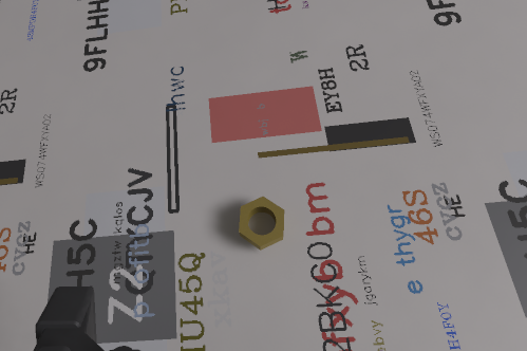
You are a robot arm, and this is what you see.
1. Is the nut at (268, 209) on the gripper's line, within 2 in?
No
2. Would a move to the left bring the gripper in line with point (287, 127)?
No
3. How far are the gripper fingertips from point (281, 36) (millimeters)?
Approx. 184 mm
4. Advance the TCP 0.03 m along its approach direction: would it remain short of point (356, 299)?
Yes
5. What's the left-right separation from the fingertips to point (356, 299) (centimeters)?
Right by 11.3 cm
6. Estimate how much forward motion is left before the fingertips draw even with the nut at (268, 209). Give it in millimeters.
Approx. 73 mm
